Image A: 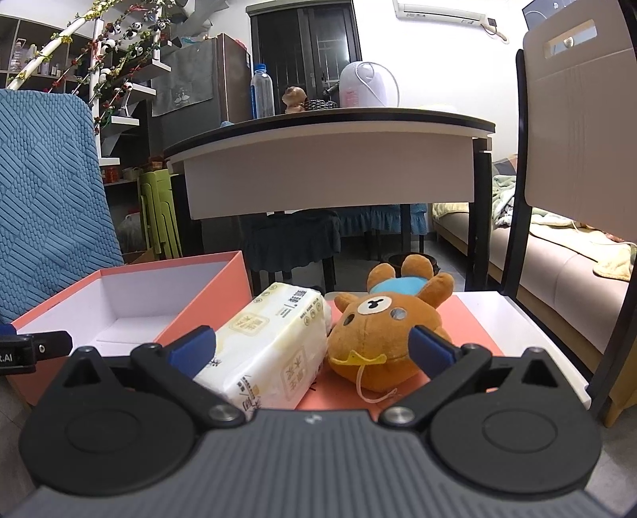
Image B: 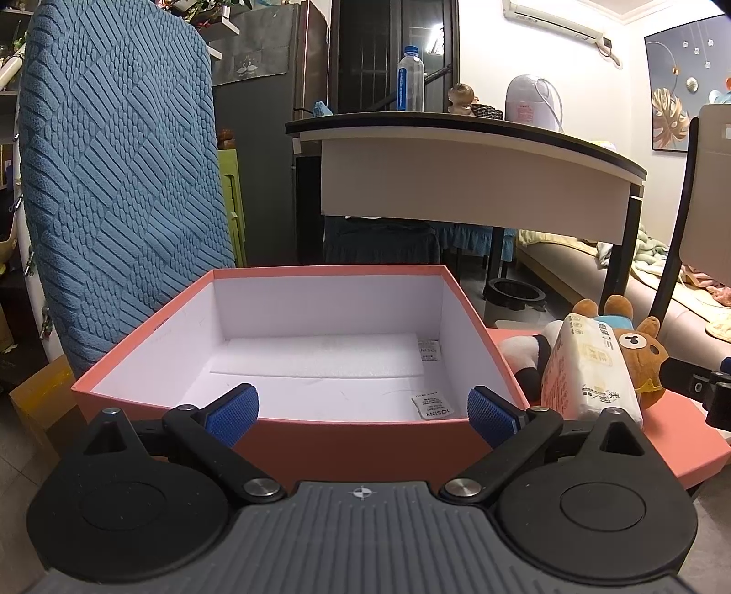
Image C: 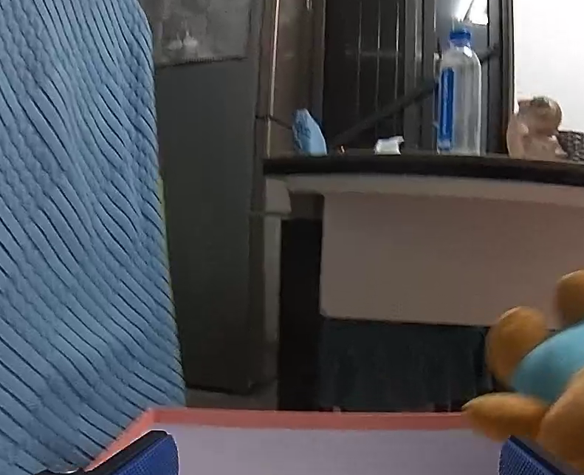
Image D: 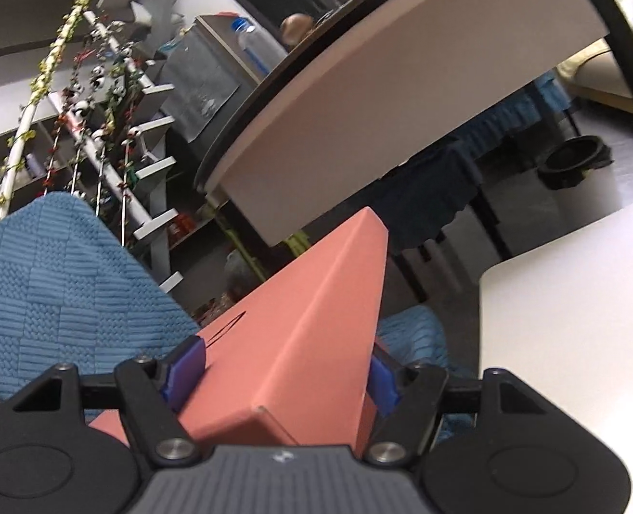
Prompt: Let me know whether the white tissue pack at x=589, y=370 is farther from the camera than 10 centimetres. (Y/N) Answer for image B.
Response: Y

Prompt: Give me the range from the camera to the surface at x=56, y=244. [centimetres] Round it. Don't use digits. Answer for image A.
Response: forty centimetres

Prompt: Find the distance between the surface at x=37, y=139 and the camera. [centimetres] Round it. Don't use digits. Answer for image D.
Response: one hundred sixty-five centimetres

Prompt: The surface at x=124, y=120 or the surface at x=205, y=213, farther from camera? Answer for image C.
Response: the surface at x=205, y=213

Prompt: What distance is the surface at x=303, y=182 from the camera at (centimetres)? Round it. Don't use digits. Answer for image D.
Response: fifty-six centimetres

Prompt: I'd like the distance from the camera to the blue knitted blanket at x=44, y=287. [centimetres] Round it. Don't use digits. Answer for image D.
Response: forty-four centimetres

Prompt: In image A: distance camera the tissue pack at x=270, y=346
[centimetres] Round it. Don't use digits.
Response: twenty centimetres

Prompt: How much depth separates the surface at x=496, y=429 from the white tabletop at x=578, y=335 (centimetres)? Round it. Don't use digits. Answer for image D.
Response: seventeen centimetres

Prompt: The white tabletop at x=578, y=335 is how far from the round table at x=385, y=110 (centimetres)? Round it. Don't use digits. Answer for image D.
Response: thirty-six centimetres

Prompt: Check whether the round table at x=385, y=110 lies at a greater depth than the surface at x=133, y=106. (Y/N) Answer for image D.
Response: N

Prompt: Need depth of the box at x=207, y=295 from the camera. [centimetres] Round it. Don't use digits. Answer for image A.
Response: thirty-three centimetres

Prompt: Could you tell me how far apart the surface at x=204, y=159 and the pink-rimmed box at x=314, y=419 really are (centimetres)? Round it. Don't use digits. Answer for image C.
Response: one hundred fifty-nine centimetres

